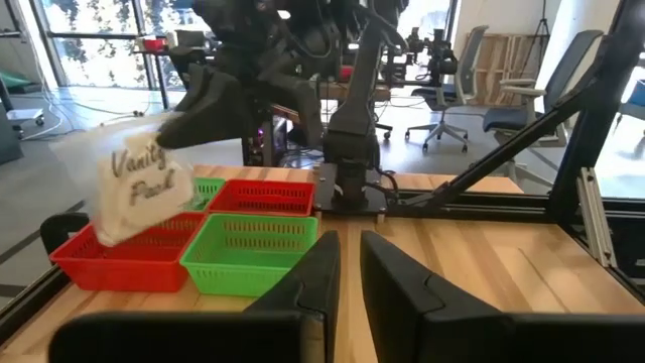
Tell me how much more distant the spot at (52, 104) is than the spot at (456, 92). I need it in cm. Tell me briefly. 98 cm behind.
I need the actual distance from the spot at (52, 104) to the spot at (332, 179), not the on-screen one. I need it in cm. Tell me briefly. approx 481 cm
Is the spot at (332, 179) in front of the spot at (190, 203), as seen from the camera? no
